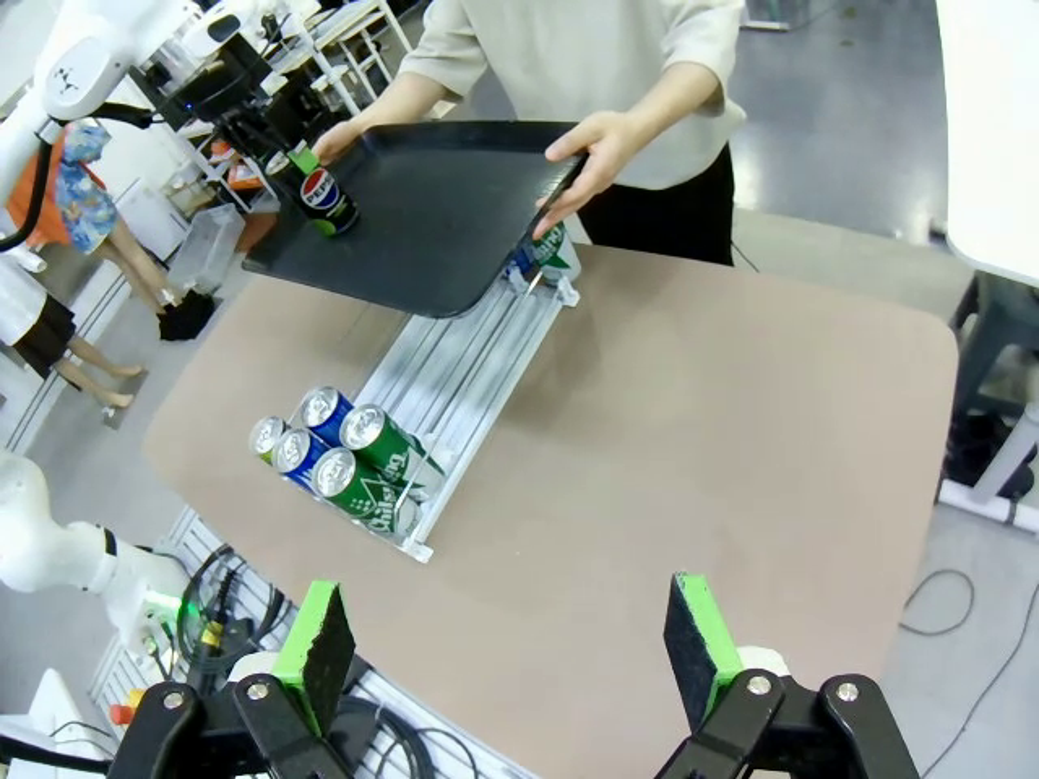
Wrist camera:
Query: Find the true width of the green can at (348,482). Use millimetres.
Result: 49 millimetres
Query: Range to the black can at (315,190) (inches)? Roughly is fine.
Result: 24 inches
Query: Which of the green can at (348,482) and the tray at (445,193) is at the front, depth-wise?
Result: The green can
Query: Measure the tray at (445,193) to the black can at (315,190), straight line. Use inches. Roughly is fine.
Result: 6 inches
